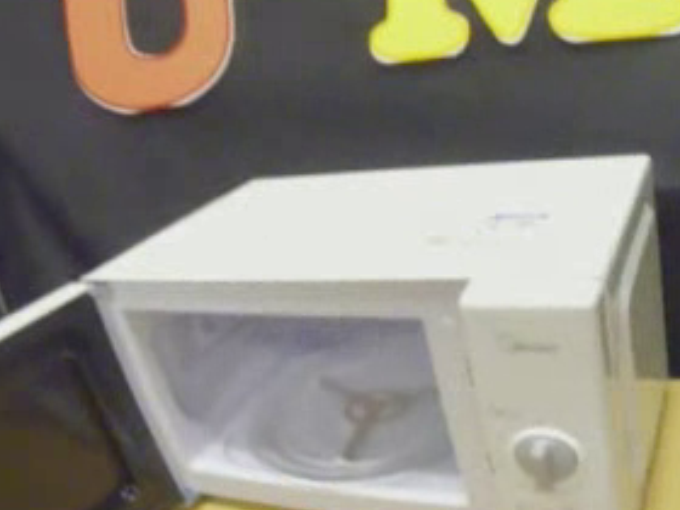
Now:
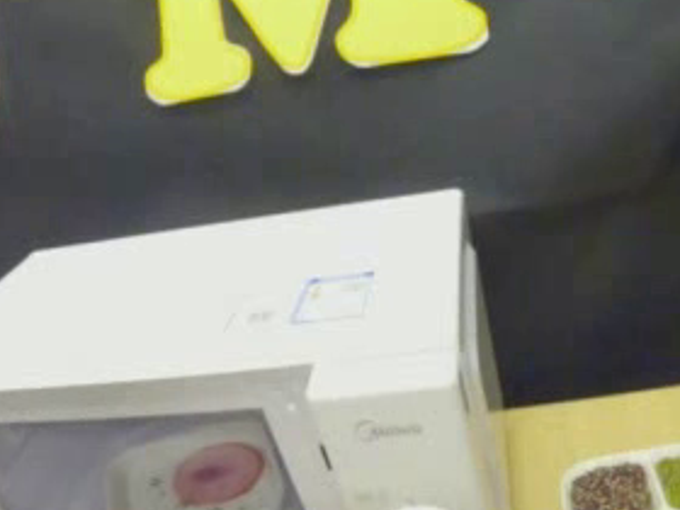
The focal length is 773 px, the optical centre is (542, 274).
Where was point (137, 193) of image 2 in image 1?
[358, 140]
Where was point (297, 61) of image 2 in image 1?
[512, 32]
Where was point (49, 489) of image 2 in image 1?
[222, 389]
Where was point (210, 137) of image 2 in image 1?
[431, 97]
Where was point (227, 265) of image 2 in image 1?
[422, 204]
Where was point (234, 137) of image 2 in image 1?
[453, 98]
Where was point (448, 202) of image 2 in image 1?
[635, 165]
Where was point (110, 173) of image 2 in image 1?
[335, 122]
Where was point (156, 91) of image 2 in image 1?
[380, 50]
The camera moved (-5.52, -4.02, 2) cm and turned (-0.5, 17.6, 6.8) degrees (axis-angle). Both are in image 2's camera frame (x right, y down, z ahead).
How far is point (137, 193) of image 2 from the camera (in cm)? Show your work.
Same point in image 1: (358, 140)
Lens distortion: too large to triangulate
Estimated depth ≈ 74.2 cm
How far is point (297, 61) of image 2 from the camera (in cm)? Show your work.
Same point in image 1: (512, 32)
Lens distortion: too large to triangulate
Estimated depth ≈ 73.2 cm
